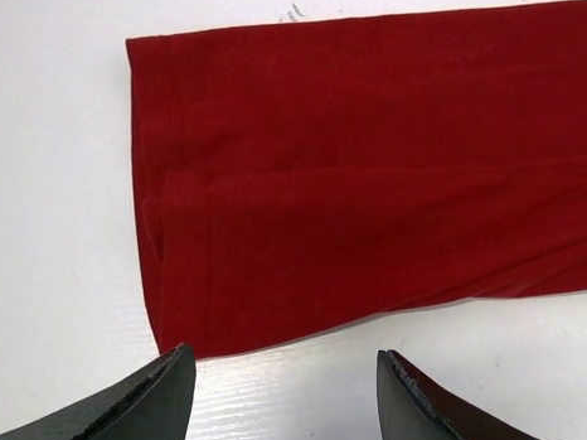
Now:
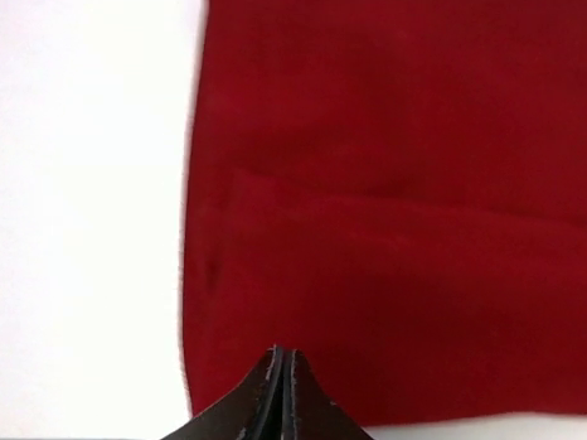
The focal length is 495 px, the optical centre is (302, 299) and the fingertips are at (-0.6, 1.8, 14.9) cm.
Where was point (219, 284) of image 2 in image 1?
[165, 249]
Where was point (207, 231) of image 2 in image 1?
[152, 215]
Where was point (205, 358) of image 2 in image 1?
[163, 307]
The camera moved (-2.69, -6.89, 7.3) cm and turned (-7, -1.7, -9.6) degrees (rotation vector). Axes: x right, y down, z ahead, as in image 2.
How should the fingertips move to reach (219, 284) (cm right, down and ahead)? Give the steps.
In image 1: (165, 249)
Lens distortion: small
Without the rotation = (165, 249) rotated by (7, 1.7, 9.6) degrees = (193, 166)
Parallax in y = 166 − 284 = -118 px
Pixels from centre = 166 − 299 = -133 px
Depth = (focal length × move down − pixels from centre × move ahead) / parallax = (495 × (-6.89) − (-133) × 7.3) / (-118) = (-3410.55 − (-970.9)) / (-118) = -2439.65 / (-118) = 20.7 cm
Right of the camera = (x − centre x) × depth / focal length = (219 − 302) × 20.7 / 495 = -3.5 cm
Down from the camera = (y − centre y) × depth / focal length = (284 − 299) × 20.7 / 495 = -0.6 cm
From the fingertips = (right, down, depth) − fingertips = (-3.5, -0.6, 20.7) − (-0.6, 1.8, 14.9) = (-2.9, -2.4, 5.8) cm
If I closed now, would that point be between the fingertips? no
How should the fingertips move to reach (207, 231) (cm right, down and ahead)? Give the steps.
In image 1: (152, 215)
Lens distortion: small
Without the rotation = (152, 215) rotated by (7, 1.7, 9.6) degrees = (185, 129)
Parallax in y = 129 − 231 = -102 px
Pixels from centre = 129 − 299 = -170 px
Depth = (focal length × move down − pixels from centre × move ahead) / parallax = (495 × (-6.89) − (-170) × 7.3) / (-102) = (-3410.55 − (-1241)) / (-102) = -2169.55 / (-102) = 21.3 cm
Right of the camera = (x − centre x) × depth / focal length = (207 − 302) × 21.3 / 495 = -4.1 cm
Down from the camera = (y − centre y) × depth / focal length = (231 − 299) × 21.3 / 495 = -2.9 cm
From the fingertips = (right, down, depth) − fingertips = (-4.1, -2.9, 21.3) − (-0.6, 1.8, 14.9) = (-3.5, -4.7, 6.4) cm
If I closed now, would that point be between the fingertips? no
